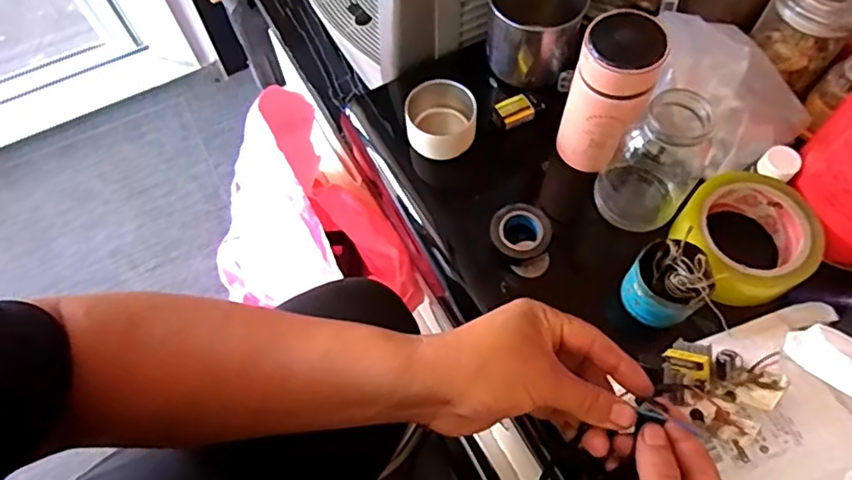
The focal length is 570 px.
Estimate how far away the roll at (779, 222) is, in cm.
47.9
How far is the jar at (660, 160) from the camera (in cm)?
47.4
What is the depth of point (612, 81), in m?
0.461
